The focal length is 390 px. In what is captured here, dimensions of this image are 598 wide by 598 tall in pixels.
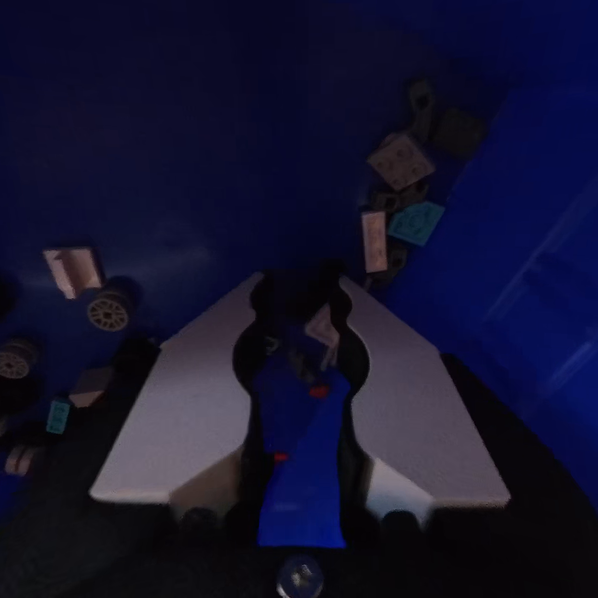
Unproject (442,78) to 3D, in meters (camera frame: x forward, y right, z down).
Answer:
(0.121, 0.045, -0.068)

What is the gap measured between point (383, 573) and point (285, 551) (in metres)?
0.013

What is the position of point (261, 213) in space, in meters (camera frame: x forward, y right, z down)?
(0.142, -0.013, -0.031)

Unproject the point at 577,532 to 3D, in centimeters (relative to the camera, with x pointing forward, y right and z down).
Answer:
(5.9, 4.4, 3.7)

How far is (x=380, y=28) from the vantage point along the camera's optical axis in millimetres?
114

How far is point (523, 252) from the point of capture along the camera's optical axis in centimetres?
10.8

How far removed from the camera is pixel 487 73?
0.118 metres

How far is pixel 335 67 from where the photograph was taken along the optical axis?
11.9 cm

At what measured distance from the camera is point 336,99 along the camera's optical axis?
0.406 feet

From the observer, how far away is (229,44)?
0.115m

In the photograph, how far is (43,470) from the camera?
0.066 metres

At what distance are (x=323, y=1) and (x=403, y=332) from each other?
9.4cm

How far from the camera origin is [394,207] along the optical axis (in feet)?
0.458

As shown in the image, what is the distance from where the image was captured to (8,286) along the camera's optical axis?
0.497ft

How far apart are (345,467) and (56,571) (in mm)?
49

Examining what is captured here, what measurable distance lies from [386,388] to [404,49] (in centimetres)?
10.0
